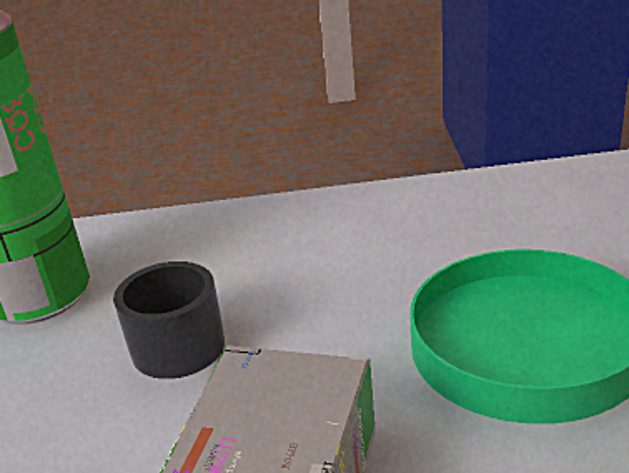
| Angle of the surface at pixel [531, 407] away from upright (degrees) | 0 |
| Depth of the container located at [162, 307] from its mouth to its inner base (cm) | 2.3 |
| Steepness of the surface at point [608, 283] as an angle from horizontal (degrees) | 89 |
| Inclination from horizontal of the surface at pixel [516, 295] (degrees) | 0 |
